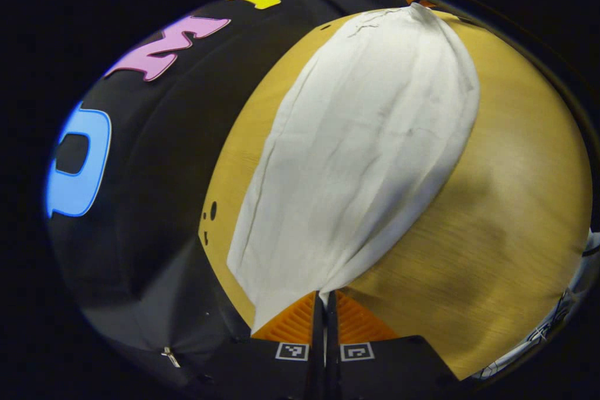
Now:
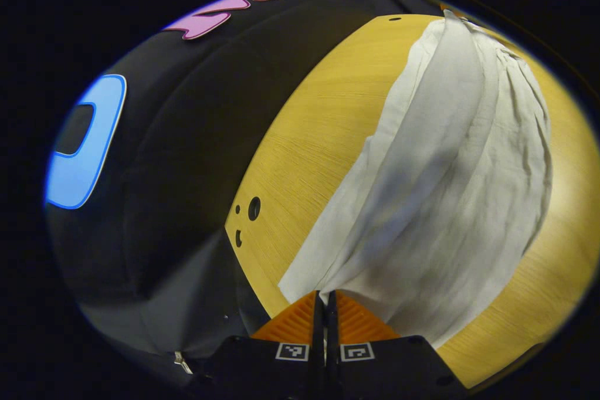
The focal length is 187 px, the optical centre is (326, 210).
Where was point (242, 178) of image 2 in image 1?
[207, 189]
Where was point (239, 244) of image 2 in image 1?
[206, 243]
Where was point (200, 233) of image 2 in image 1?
[180, 237]
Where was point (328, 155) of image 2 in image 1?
[252, 157]
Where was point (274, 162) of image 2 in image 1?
[225, 171]
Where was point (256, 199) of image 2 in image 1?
[214, 203]
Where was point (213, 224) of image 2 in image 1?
[189, 229]
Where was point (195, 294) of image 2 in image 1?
[178, 291]
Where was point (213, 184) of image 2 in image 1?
[185, 195]
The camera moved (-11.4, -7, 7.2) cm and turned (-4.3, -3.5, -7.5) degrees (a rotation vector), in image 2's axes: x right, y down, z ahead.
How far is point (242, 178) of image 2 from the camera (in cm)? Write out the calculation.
Match in image 1: (207, 189)
Lens distortion: too large to triangulate
Depth by eye ≈ 48.4 cm
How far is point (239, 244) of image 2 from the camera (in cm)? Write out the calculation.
Match in image 1: (206, 243)
Lens distortion: too large to triangulate
Depth by eye ≈ 42.8 cm
